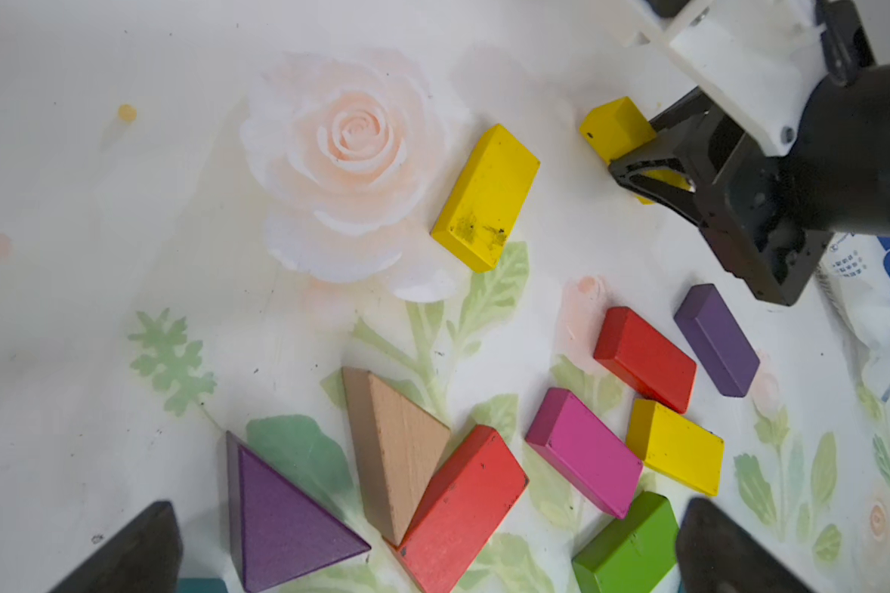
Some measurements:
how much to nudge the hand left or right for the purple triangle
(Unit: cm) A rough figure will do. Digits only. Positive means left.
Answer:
5
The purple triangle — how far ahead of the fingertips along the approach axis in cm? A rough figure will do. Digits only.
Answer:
4
